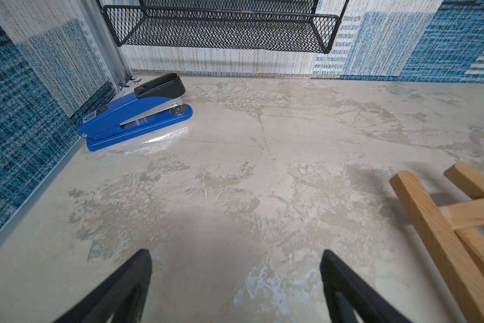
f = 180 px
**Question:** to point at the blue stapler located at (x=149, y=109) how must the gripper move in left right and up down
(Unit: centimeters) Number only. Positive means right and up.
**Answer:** -12, +3

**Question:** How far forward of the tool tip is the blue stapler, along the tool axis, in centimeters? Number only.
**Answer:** 20

